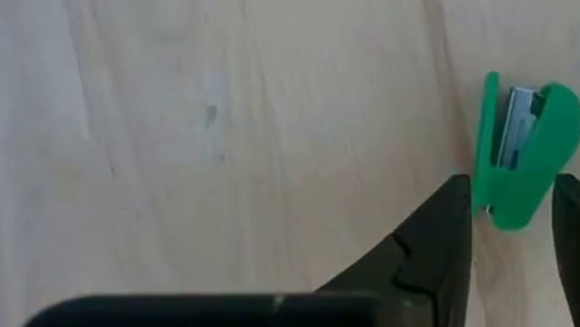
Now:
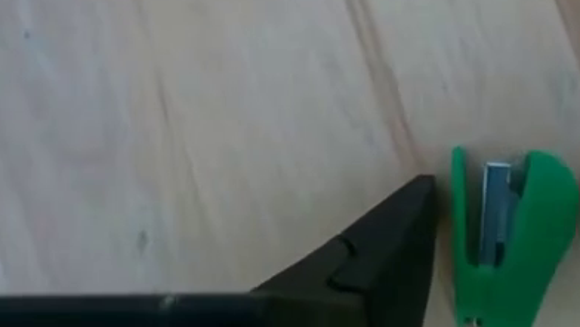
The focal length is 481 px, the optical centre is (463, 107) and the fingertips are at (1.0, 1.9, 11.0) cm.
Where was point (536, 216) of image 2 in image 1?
[547, 135]
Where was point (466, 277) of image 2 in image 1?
[486, 173]
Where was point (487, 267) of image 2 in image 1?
[504, 168]
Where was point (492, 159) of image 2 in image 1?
[519, 85]
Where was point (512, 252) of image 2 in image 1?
[525, 160]
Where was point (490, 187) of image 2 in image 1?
[515, 105]
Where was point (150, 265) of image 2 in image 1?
[217, 136]
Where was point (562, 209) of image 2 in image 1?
[569, 129]
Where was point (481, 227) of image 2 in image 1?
[503, 135]
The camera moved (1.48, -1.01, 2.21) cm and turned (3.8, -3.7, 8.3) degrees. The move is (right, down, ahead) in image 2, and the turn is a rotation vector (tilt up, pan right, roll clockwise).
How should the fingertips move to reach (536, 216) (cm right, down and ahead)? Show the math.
In image 1: (547, 135)
Lens distortion: small
With the camera's turn undone = (547, 135) rotated by (-3.8, 3.7, -8.3) degrees = (585, 153)
Shift in y = 153 - 216 = -63 px
Pixels from centre = 153 - 107 = 46 px
Depth = (focal length * move down - pixels from centre * move ahead) / shift = (481 * (-1.01) - 46 * 2.21) / (-63) = (-485.81 - 101.66) / (-63) = -587.47 / (-63) = 9.3 cm
Right of the camera = (x - centre x) * depth / focal length = (536 - 463) * 9.3 / 481 = 1.4 cm
Down from the camera = (y - centre y) * depth / focal length = (216 - 107) * 9.3 / 481 = 2.1 cm
From the fingertips = (right, down, depth) - fingertips = (1.4, 2.1, 9.3) - (1.0, 1.9, 11.0) = (0.4, 0.2, -1.7) cm
Is that point where the fingertips would close? yes
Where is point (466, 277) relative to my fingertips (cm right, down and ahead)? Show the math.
In image 1: (486, 173)
Lens distortion: small
With the camera's turn undone = (486, 173) rotated by (-3.8, 3.7, -8.3) degrees = (529, 200)
Shift in y = 200 - 277 = -77 px
Pixels from centre = 200 - 107 = 93 px
Depth = (focal length * move down - pixels from centre * move ahead) / shift = (481 * (-1.01) - 93 * 2.21) / (-77) = (-485.81 - 205.53) / (-77) = -691.34 / (-77) = 9.0 cm
Right of the camera = (x - centre x) * depth / focal length = (466 - 463) * 9.0 / 481 = 0.1 cm
Down from the camera = (y - centre y) * depth / focal length = (277 - 107) * 9.0 / 481 = 3.2 cm
From the fingertips = (right, down, depth) - fingertips = (0.1, 3.2, 9.0) - (1.0, 1.9, 11.0) = (-0.9, 1.3, -2.0) cm
Is that point where the fingertips would close? yes
